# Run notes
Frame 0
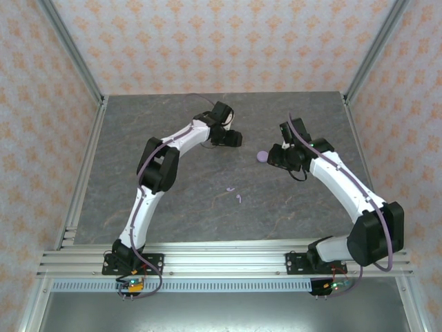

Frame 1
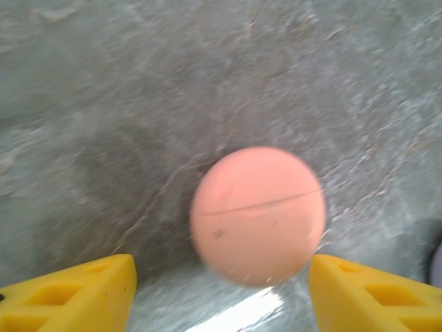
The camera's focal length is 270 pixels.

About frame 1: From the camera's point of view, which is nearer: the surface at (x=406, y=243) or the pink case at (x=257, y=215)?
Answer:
pink case at (x=257, y=215)
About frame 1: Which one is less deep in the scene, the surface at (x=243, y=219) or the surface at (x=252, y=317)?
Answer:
surface at (x=243, y=219)
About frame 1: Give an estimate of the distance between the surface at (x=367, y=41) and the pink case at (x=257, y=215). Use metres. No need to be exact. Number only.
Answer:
0.10
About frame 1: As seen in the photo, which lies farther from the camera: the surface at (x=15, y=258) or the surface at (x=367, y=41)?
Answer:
surface at (x=367, y=41)
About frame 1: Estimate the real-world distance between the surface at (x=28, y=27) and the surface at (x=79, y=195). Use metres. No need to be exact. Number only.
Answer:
0.05
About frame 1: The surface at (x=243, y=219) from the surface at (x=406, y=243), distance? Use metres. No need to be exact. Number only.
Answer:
0.11
